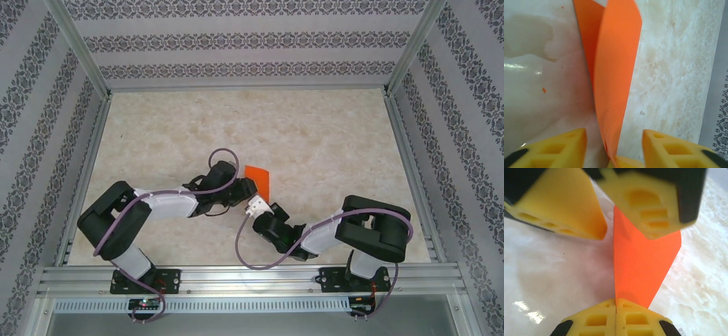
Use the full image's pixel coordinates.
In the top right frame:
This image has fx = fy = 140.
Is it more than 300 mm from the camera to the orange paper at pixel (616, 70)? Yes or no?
no
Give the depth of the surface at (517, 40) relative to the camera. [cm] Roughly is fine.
8 cm
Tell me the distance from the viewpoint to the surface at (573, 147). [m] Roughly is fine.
0.07 m
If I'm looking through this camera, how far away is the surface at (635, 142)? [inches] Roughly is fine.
8 in
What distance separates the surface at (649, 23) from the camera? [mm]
175 mm
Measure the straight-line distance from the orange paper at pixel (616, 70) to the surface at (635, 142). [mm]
117 mm
